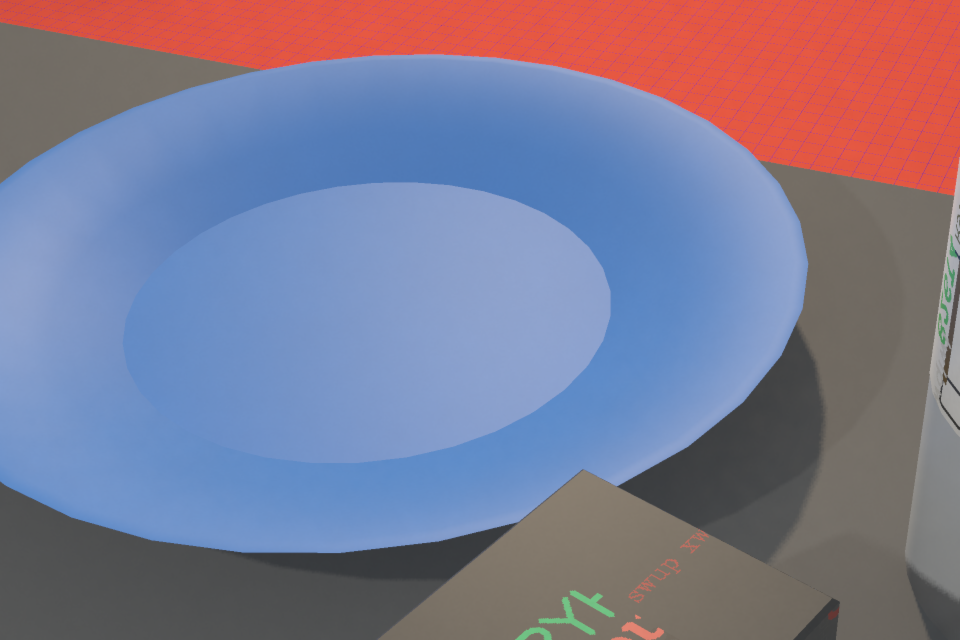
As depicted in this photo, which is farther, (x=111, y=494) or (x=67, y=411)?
(x=67, y=411)

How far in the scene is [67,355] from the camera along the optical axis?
1.065 ft

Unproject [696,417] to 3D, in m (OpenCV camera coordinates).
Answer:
(0.039, 0.018, 0.282)

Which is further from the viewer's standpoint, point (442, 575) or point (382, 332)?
point (382, 332)

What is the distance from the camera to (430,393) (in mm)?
316

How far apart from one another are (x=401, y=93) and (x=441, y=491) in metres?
0.152

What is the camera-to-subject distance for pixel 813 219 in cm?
36.9

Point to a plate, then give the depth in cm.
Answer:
[379, 301], 34.3 cm

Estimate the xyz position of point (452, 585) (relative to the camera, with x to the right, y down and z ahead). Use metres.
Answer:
(-0.004, 0.037, 0.221)

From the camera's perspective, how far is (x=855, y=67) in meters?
2.253

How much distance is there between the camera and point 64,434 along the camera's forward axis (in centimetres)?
29.6

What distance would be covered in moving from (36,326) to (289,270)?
58 millimetres

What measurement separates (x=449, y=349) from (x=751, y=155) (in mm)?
86

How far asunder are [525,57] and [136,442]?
6.835ft

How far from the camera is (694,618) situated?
0.213 m

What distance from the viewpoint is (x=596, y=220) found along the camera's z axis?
36.2 centimetres

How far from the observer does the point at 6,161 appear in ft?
1.356

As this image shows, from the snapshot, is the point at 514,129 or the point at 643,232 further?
the point at 514,129
